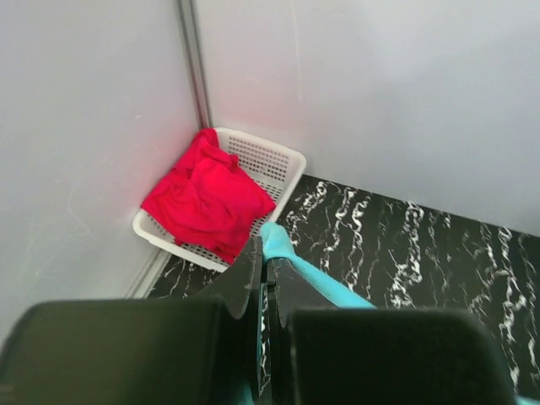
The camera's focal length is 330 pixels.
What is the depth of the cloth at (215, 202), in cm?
75.1
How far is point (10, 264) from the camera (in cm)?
42.8
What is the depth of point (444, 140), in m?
0.663
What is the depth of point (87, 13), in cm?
42.9
